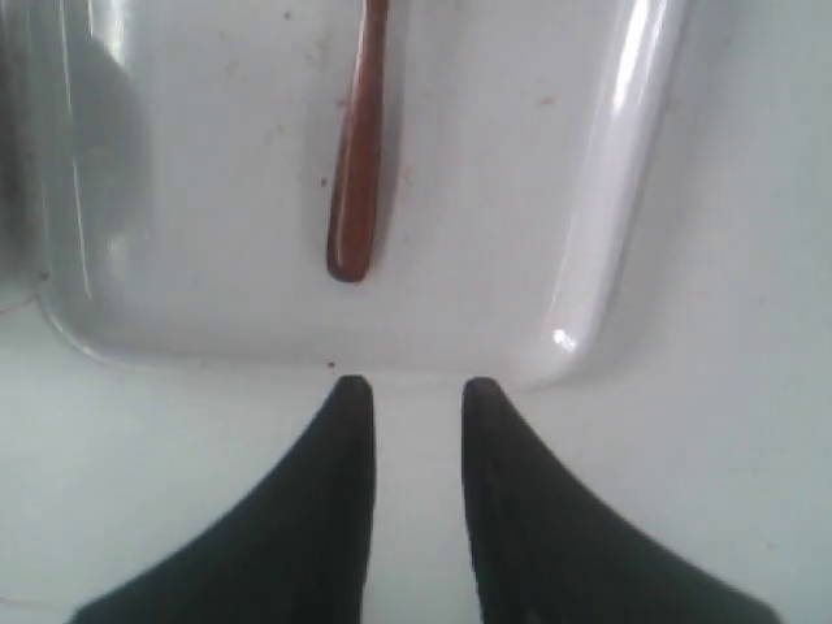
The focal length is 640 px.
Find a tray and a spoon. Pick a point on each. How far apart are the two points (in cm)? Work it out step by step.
Tray: pixel (624, 170), depth ≈ 22.5 cm
Spoon: pixel (360, 170), depth ≈ 21.6 cm
Difference in the image plane ≈ 9.1 cm
Depth difference = 22.5 - 21.6 = 0.9 cm
Total distance = √(difference in the image plane² + depth difference²) = √(9.1² + 0.9²) = 9.1 cm
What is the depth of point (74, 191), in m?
0.218
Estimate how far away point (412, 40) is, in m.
0.208
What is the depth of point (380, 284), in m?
0.233
